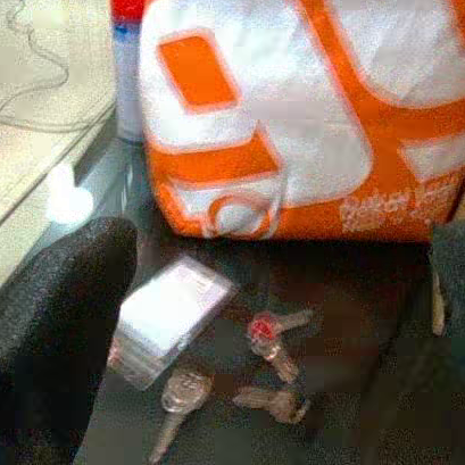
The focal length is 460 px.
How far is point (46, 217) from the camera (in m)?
0.450
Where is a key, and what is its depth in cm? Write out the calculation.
Location: (282, 403)
Endpoints: (241, 388), (305, 413)
Apparent size = √((305 - 241)² + (413 - 388)²) = 69 px
Real size ≈ 4.5 cm
Depth = focal length · real size / apparent size = 460 · 4.5 / 69 = 30.0 cm
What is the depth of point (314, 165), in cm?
36.7
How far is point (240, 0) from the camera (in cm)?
31.6
